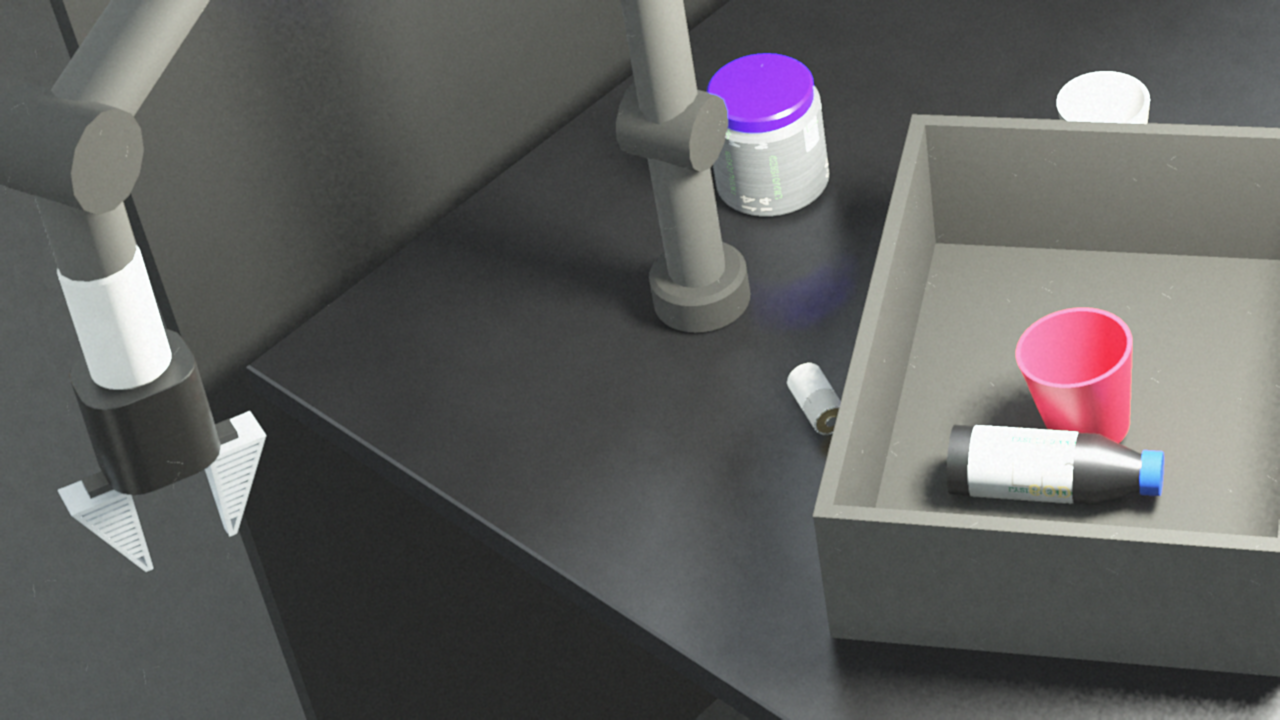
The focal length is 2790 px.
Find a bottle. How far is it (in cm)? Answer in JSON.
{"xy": [1047, 466], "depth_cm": 188.2}
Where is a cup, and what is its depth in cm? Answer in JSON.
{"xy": [1079, 371], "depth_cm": 195.1}
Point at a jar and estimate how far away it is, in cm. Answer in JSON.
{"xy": [770, 136], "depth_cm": 211.3}
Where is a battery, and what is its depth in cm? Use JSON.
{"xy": [815, 397], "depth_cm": 198.7}
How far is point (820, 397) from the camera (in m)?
1.99
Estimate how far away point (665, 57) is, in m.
1.93
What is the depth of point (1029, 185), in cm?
205.7
